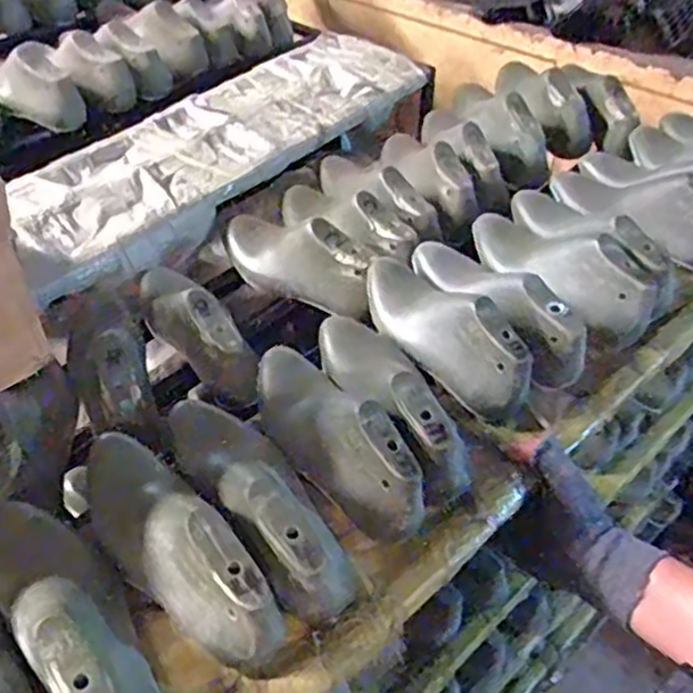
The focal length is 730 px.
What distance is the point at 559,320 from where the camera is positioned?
663mm

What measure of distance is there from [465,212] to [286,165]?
0.268 m

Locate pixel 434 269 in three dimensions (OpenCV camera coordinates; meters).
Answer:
(0.094, -0.082, 0.792)

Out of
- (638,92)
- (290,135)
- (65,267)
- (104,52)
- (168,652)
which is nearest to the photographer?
(168,652)

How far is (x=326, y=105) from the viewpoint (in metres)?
1.146

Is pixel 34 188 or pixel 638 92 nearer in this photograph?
pixel 34 188

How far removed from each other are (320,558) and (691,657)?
282 mm

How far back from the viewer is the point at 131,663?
45.0 cm

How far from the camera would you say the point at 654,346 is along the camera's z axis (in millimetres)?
724

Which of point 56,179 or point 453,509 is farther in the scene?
point 56,179

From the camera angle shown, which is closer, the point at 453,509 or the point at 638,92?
the point at 453,509

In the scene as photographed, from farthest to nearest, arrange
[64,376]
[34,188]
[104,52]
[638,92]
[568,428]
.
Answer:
1. [638,92]
2. [104,52]
3. [34,188]
4. [64,376]
5. [568,428]

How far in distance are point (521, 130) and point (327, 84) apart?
1.044 ft

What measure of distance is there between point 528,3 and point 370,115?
54.4 centimetres

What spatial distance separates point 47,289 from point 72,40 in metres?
0.576

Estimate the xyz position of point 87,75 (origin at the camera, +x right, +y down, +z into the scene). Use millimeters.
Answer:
(-412, -428, 1186)

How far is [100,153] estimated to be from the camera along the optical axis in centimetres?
102.7

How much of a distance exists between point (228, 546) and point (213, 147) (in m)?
0.709

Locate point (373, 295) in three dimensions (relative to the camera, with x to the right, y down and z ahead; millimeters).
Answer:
(28, -52, 764)

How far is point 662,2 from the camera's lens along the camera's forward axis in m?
1.458

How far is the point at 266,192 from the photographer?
1.023 m

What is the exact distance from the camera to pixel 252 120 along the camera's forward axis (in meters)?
1.105

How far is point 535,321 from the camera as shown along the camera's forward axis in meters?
0.673
